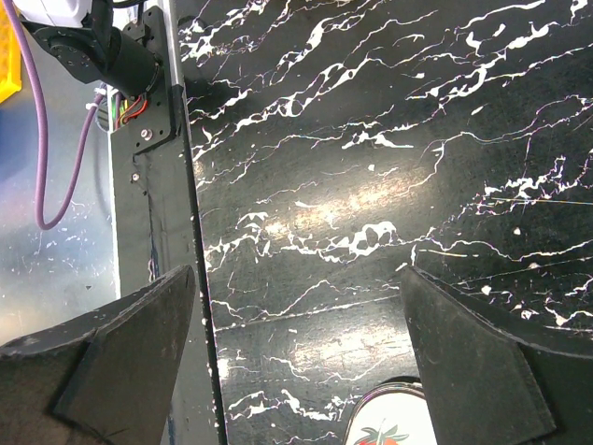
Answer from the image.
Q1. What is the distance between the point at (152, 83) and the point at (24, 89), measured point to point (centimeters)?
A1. I get 33.8 centimeters.

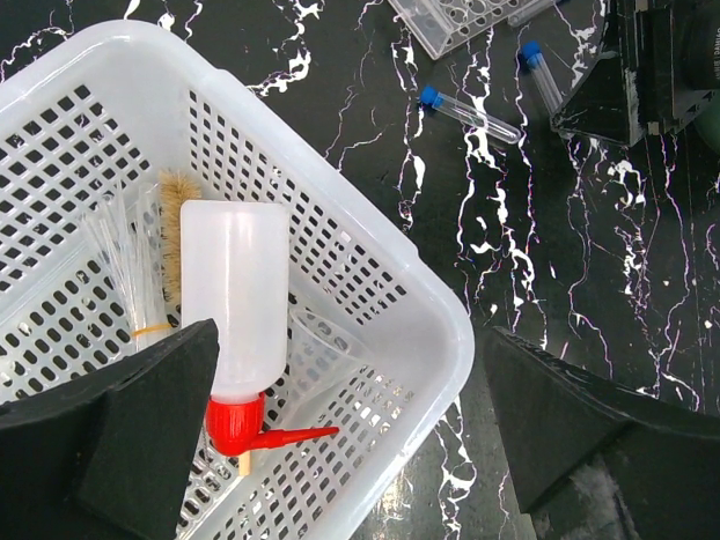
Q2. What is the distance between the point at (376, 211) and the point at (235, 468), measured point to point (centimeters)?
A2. I get 19.4 centimeters.

